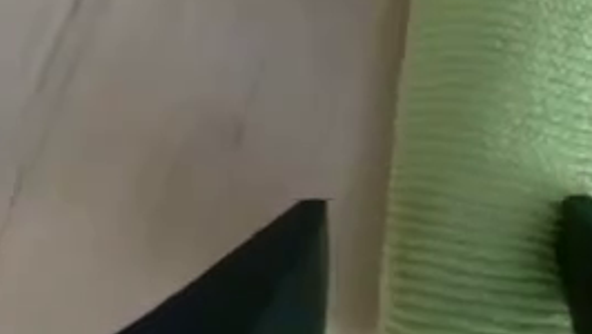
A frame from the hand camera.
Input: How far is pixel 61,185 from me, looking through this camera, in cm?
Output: 12.0 cm.
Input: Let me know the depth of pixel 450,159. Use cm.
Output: 11.2 cm.
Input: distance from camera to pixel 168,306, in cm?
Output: 7.4 cm.
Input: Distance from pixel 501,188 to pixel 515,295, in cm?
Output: 1.6 cm.
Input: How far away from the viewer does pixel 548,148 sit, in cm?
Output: 10.9 cm.
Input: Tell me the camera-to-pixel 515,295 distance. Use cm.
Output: 10.6 cm.
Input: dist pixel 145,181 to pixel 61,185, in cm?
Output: 1.3 cm.
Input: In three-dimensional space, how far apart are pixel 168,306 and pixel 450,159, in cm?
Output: 5.5 cm.
